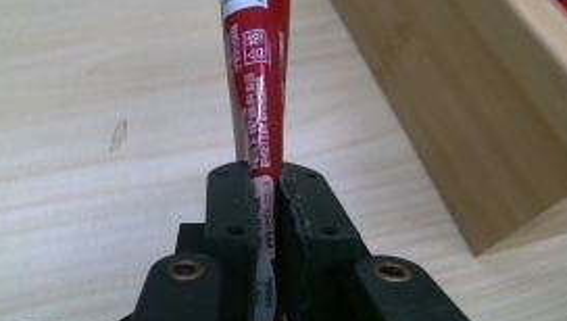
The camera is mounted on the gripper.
What distance separates the red stick sachet near (255, 55) from the camera?
(A) 16 cm (B) 7 cm (C) 5 cm (D) 11 cm
(D)

What's nearer the camera in this picture, the spot at (543, 99) or the spot at (11, 136)?
(A) the spot at (543, 99) (B) the spot at (11, 136)
(A)

Depth of the spot at (363, 207) from the viewer?
(A) 4 cm (B) 38 cm (C) 9 cm (D) 18 cm
(D)

Is it the case that the spot at (461, 155) is closer to the camera than the spot at (353, 267)?
(A) Yes (B) No
(B)

